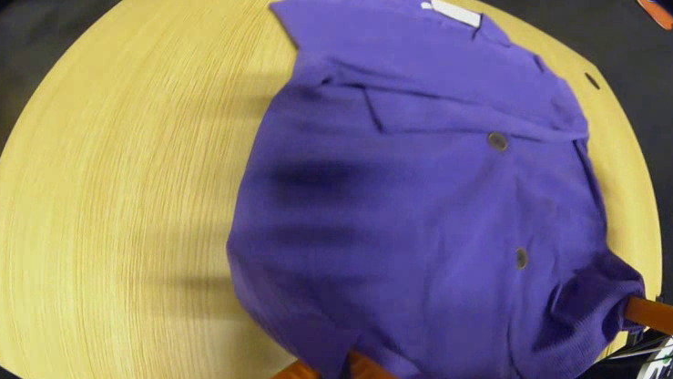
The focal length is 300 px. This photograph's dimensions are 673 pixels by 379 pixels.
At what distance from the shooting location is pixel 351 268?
196 mm

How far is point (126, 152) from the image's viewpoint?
0.759ft

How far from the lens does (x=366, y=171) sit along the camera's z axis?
0.229 meters

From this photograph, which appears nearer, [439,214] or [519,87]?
[439,214]

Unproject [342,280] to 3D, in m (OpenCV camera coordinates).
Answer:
(0.005, 0.071, 0.192)

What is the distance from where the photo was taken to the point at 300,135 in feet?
0.789

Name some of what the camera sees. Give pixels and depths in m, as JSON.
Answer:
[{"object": "purple garment", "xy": [418, 206], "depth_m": 0.223}, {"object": "pale wood-grain desk", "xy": [117, 206], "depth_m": 0.213}]

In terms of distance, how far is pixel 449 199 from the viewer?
22.9 cm

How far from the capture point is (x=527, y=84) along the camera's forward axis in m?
0.316

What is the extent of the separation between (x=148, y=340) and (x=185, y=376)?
0.047 m

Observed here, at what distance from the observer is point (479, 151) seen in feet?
0.826

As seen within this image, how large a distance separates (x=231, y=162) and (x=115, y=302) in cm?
17.8

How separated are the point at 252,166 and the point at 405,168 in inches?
4.82

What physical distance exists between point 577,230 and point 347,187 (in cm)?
26.7

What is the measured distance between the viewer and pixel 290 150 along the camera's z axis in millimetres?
233

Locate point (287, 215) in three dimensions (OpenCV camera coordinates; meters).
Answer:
(-0.036, 0.021, 0.208)

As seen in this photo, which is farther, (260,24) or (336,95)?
(260,24)

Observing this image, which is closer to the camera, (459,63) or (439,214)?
(439,214)
